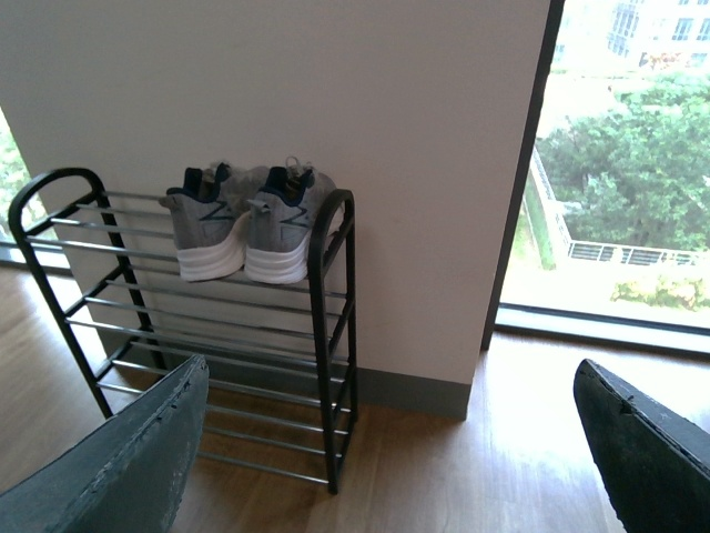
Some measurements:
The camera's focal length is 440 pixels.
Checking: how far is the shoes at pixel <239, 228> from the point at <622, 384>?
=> approximately 53.4 cm
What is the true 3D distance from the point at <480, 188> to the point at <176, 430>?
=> approximately 58.8 cm
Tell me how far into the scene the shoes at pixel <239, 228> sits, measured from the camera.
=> approximately 57.4 cm
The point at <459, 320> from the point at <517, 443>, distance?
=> approximately 34.7 cm
